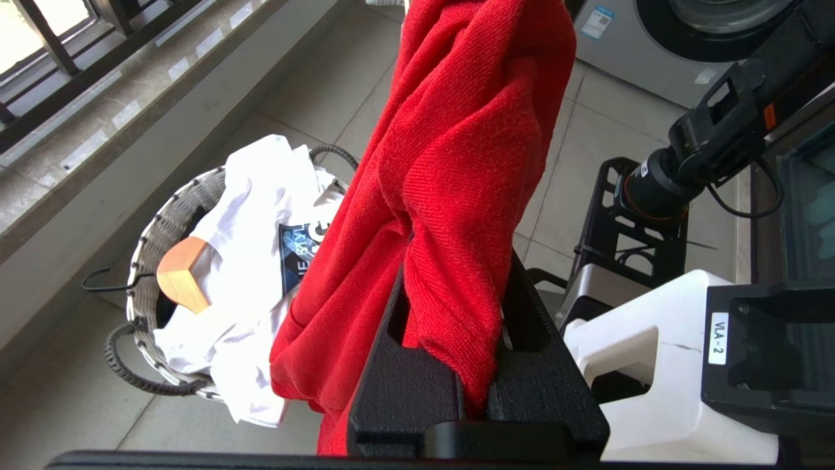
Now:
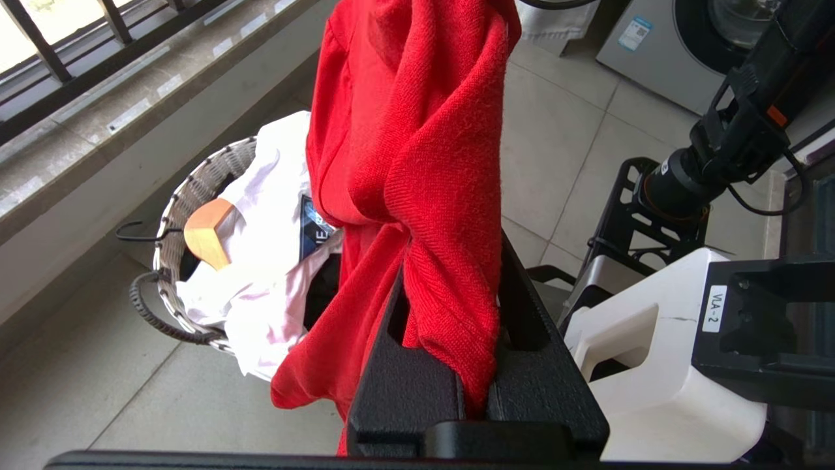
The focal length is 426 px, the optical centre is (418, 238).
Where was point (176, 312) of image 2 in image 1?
[157, 363]
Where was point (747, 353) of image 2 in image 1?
[756, 385]
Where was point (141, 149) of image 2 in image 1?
[101, 185]
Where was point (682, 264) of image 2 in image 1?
[678, 285]
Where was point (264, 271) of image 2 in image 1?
[247, 310]
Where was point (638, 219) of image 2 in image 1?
[622, 221]
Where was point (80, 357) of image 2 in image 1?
[56, 410]
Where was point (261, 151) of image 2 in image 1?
[230, 182]
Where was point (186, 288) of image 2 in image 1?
[165, 336]
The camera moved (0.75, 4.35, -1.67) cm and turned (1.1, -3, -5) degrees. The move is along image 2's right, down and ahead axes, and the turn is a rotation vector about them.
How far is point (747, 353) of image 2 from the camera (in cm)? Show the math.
Same point in image 1: (756, 385)
Lens distortion: small
With the camera's turn undone = (756, 385) rotated by (-1.1, 3, 5) degrees = (781, 432)
Parallax in y = 432 - 353 = 79 px
Pixels from centre = 432 - 238 = 194 px
Depth = (focal length * move down - pixels from centre * move ahead) / parallax = (426 * 4.35 - 194 * (-1.67)) / 79 = (1853.1 - (-323.98)) / 79 = 2177.08 / 79 = 27.6 cm
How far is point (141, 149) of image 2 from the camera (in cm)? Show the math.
Same point in image 1: (101, 185)
Lens distortion: small
With the camera's turn undone = (101, 185) rotated by (-1.1, 3, 5) degrees = (140, 170)
Parallax in y = 170 - 149 = 21 px
Pixels from centre = 170 - 238 = -68 px
Depth = (focal length * move down - pixels from centre * move ahead) / parallax = (426 * 4.35 - (-68) * (-1.67)) / 21 = (1853.1 - 113.56) / 21 = 1739.54 / 21 = 82.8 cm
